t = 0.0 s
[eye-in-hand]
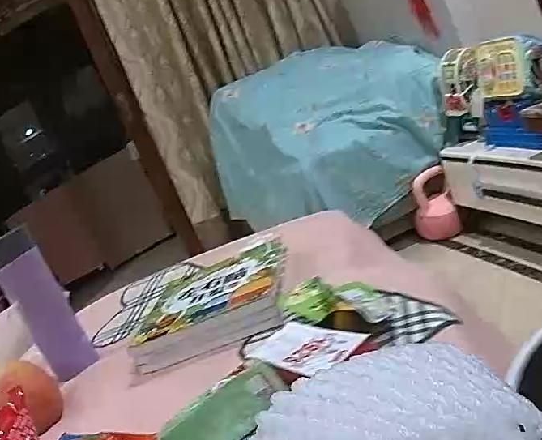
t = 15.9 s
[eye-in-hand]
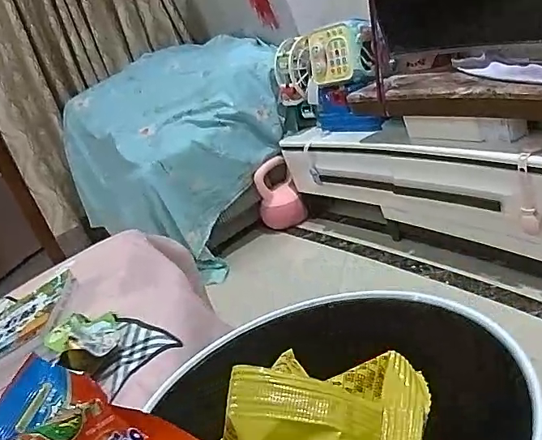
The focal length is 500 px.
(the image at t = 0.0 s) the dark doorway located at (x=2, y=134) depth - 3.45 m.
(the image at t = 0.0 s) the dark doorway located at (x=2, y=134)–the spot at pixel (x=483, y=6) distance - 3.33 m.
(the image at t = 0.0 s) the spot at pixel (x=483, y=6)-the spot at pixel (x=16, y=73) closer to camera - The spot at pixel (x=483, y=6).
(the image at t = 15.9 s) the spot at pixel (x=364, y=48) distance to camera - 1.44 m.
